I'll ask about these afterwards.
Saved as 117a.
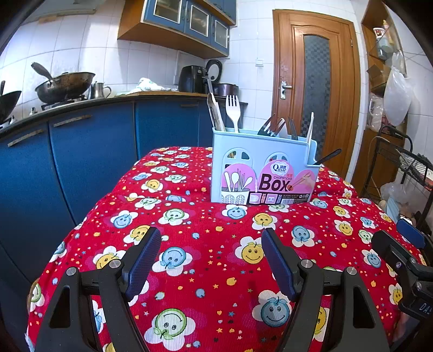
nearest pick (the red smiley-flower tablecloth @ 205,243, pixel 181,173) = the red smiley-flower tablecloth @ 205,243
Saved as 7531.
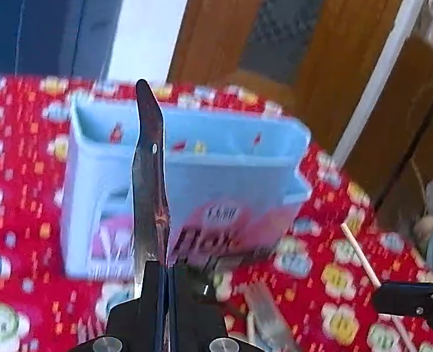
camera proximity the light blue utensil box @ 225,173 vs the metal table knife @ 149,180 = the metal table knife
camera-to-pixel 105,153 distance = 19.5 centimetres
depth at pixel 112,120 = 24.8 centimetres
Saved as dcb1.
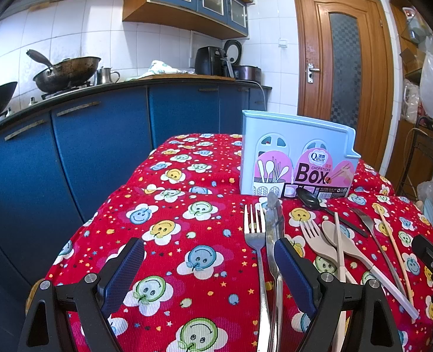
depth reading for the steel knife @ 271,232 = 16.9 centimetres
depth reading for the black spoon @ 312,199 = 21.5 centimetres
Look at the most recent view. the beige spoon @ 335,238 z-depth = 15.5 centimetres
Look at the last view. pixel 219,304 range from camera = 11.1 centimetres
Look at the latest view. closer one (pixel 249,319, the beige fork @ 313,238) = pixel 249,319
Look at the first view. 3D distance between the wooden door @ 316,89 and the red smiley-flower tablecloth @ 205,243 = 161.6 centimetres
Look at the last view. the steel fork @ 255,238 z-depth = 17.2 centimetres
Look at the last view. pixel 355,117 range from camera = 112.2 centimetres
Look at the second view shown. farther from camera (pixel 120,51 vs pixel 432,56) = pixel 120,51
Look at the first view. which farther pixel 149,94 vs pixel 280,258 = pixel 149,94
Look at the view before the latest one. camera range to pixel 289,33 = 149.7 centimetres
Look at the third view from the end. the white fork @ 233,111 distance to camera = 27.6 centimetres
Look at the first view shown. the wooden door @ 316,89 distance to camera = 110.8 centimetres
